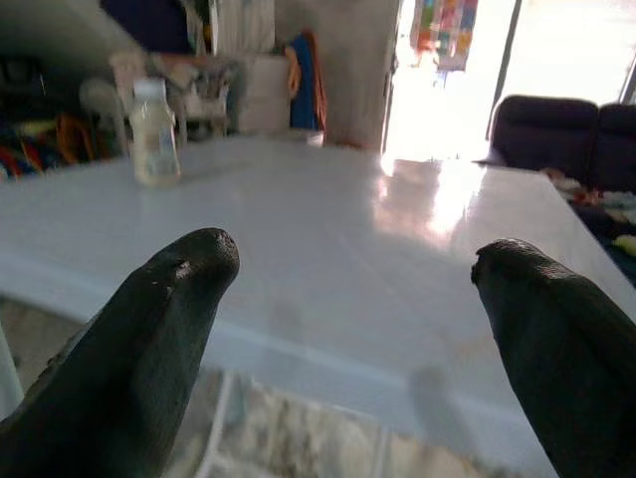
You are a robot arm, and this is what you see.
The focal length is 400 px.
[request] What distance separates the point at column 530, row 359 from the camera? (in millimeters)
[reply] 79 mm, roughly.
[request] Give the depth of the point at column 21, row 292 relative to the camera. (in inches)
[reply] Around 12.5 in.
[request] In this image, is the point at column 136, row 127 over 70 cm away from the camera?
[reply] No.
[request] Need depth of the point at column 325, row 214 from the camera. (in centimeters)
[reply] Approximately 50.2 cm.
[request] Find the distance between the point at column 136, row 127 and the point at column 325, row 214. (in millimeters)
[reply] I get 257 mm.
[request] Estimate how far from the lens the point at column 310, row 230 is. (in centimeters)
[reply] 44.2 cm or so.
